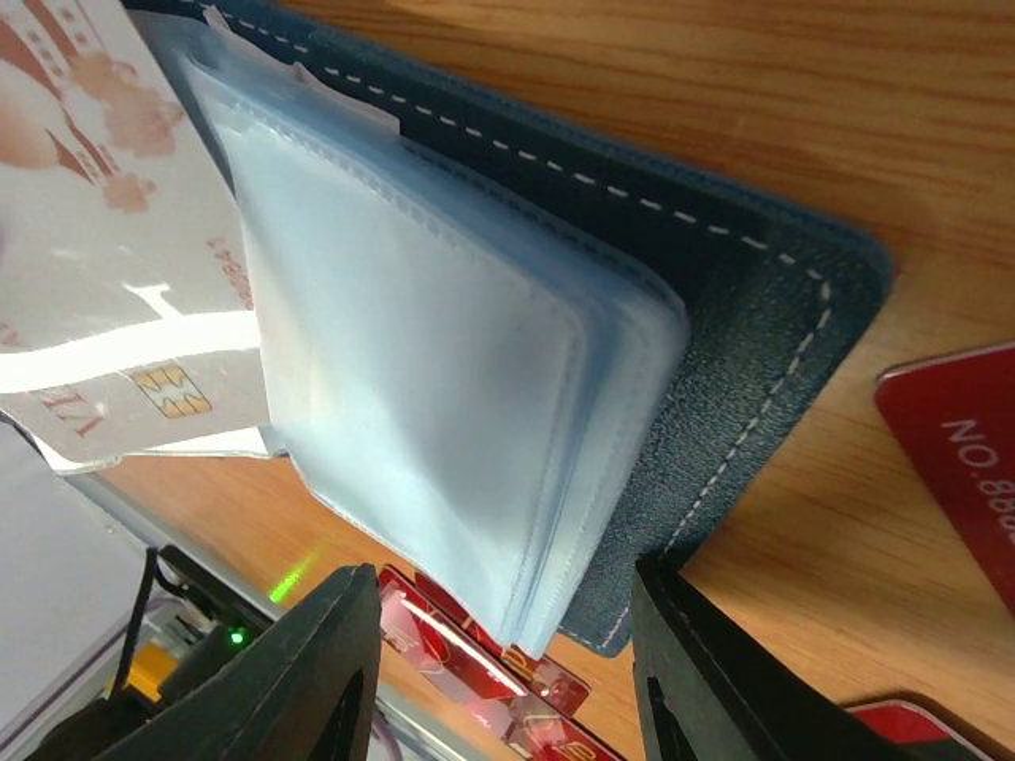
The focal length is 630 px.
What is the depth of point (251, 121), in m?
0.068
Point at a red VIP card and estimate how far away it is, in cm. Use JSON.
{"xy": [544, 677], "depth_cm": 16.5}
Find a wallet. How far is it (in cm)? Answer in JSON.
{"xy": [781, 284], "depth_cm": 5.3}
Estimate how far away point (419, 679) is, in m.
0.264
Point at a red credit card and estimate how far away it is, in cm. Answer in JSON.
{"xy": [946, 408], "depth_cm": 5.4}
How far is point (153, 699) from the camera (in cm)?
39.0
